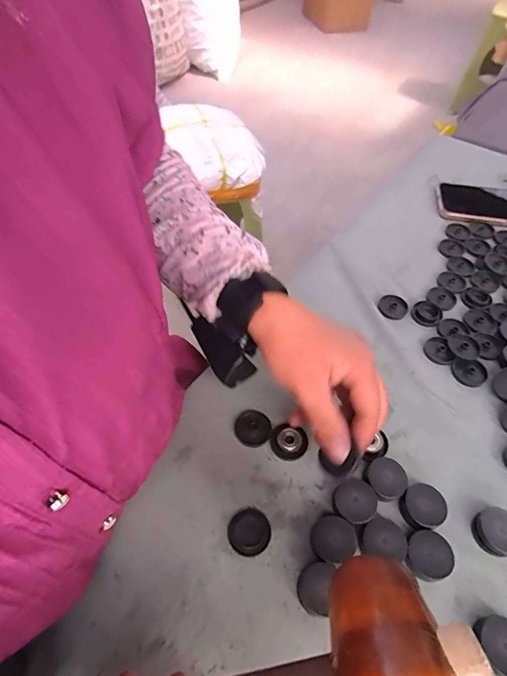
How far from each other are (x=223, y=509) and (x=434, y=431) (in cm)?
20.5

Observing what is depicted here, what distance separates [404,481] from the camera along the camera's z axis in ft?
1.073

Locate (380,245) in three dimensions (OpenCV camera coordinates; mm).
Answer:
(172, -126, 540)

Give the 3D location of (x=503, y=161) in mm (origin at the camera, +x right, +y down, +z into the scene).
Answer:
(409, -288, 649)

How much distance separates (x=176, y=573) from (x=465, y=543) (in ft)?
0.735

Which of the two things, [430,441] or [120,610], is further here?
[430,441]

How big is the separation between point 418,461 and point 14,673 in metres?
0.317

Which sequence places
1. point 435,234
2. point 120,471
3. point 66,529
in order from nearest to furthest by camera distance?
1. point 66,529
2. point 120,471
3. point 435,234

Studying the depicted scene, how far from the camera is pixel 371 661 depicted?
174mm

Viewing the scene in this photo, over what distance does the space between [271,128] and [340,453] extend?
2372mm

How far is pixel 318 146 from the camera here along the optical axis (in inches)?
84.09

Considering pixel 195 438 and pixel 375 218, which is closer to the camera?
pixel 195 438

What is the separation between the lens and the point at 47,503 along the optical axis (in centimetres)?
20.6

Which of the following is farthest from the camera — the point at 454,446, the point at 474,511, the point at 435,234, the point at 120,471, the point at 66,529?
the point at 435,234

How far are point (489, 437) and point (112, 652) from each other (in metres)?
0.347

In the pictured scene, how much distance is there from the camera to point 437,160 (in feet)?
2.300

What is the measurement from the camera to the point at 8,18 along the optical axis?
16.7cm

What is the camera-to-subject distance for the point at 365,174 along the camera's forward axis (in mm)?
1904

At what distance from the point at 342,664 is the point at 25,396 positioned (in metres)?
0.188

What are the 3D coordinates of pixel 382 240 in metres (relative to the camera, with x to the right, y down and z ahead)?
(0.179, -0.134, 0.549)

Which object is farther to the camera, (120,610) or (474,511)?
(474,511)

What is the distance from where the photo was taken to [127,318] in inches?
9.79

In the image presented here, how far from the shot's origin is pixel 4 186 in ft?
0.574
